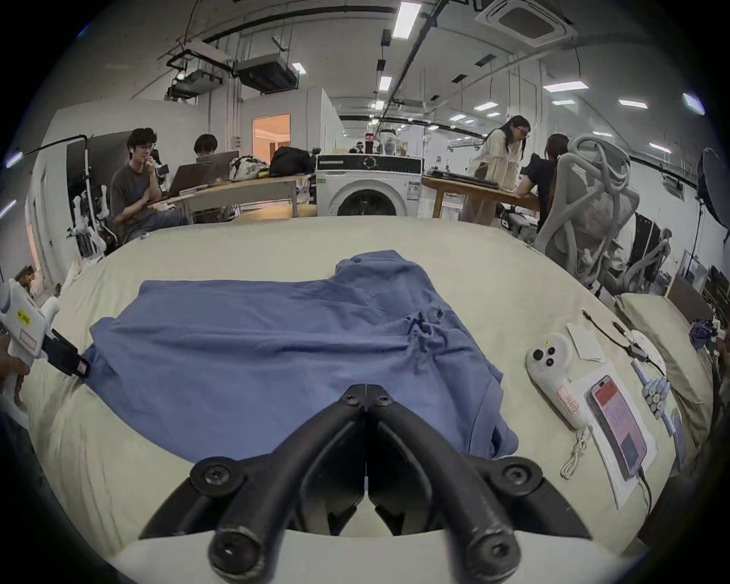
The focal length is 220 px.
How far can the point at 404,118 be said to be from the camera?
18.855ft

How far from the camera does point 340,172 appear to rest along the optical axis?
1.043 meters

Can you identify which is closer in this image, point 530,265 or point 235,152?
point 530,265

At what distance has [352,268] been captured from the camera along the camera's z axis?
0.326 meters

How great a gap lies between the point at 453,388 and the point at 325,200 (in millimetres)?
1167

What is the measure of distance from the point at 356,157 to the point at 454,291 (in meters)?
0.981

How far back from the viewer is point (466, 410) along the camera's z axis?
163 millimetres

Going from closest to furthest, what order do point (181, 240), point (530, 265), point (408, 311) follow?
1. point (408, 311)
2. point (530, 265)
3. point (181, 240)

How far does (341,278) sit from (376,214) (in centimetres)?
101.0

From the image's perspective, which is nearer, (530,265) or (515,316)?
(515,316)

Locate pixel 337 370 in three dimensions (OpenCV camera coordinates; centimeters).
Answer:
(-2.9, 8.2, 21.7)

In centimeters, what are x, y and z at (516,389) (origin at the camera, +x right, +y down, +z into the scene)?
(17.7, 11.3, 19.6)

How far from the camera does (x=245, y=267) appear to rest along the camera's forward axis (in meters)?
0.427

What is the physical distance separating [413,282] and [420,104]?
8310mm

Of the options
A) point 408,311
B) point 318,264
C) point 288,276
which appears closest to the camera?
point 408,311

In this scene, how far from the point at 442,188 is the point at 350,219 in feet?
2.081

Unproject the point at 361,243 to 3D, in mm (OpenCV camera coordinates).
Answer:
(-9, -130, 565)

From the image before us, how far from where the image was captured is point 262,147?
15.194 feet

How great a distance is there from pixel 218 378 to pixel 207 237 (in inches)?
27.13

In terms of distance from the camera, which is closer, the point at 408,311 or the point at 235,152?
the point at 408,311

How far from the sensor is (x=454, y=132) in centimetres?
556.7

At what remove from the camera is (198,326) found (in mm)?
256

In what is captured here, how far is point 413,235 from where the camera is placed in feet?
2.140
